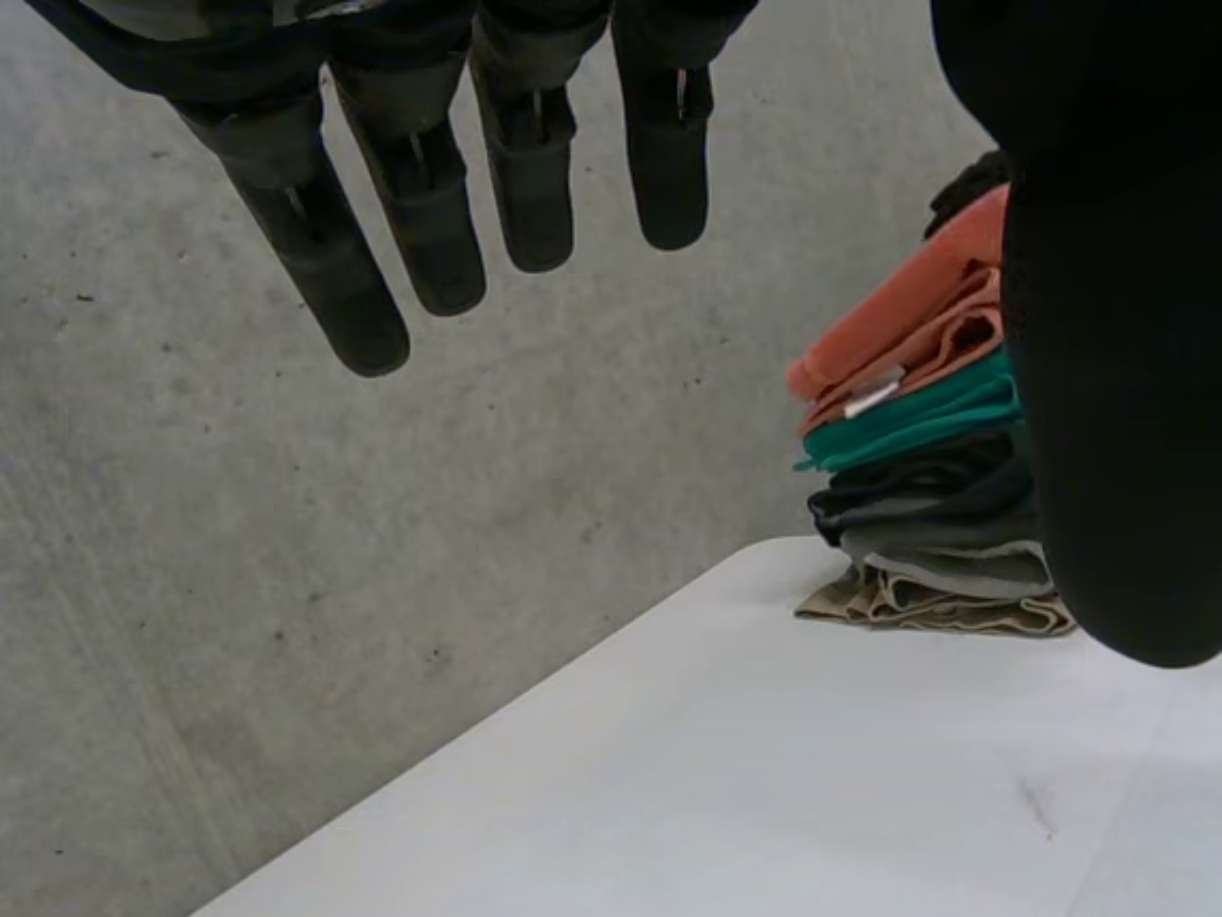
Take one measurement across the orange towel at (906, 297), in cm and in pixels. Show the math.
Real span ≈ 4.1 cm
Endpoints: (891, 279), (926, 322)
Span in the image = √((926 − 891)² + (322 − 279)²) = 55 px
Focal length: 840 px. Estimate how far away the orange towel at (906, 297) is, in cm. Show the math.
Depth = focal length × real span / span in the image = 840 × 4.1 / 55 = 62.6 cm
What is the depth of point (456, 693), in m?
0.756
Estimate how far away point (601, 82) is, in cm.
92.5
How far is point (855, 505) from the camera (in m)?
0.661
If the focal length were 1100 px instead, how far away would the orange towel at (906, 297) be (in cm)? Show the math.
Depth = focal length × real span / span in the image = 1100 × 4.1 / 55 = 82.0 cm
